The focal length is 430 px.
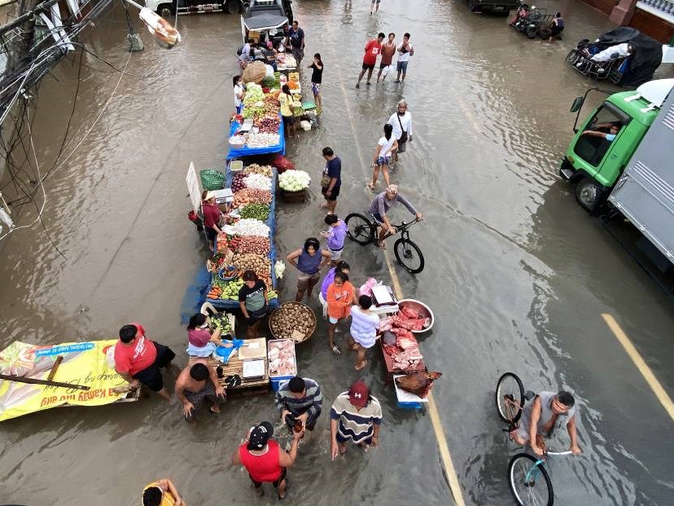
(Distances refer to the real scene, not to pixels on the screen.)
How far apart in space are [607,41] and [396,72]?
8.35m

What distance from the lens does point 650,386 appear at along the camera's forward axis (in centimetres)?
827

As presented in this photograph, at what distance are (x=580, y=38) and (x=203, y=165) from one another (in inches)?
762

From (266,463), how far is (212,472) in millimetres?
1825

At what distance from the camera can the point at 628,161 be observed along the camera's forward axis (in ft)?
34.9

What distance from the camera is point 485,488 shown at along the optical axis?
6.70 meters

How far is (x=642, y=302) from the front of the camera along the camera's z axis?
9716mm

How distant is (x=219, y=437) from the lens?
7.04 m

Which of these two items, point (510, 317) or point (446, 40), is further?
point (446, 40)

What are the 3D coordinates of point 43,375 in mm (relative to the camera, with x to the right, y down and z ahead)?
(-5122, 2126, 7137)

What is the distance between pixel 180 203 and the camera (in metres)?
11.5

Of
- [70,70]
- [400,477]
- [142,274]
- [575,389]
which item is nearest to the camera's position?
[400,477]

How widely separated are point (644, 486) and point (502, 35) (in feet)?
67.9

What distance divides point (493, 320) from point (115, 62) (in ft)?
62.3

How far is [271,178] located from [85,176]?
5.88 metres

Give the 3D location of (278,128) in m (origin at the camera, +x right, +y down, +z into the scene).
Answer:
(-1.75, -3.65, 12.64)

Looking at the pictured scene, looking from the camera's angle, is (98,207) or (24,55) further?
(98,207)

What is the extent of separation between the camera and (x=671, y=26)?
19783 millimetres

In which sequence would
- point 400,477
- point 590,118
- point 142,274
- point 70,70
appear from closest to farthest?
point 400,477
point 142,274
point 590,118
point 70,70

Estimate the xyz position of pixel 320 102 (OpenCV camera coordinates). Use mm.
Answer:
(-661, -5457, 15734)

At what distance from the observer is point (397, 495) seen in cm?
657

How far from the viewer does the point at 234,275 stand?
8.47 metres

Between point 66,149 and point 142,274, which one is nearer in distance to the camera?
point 142,274
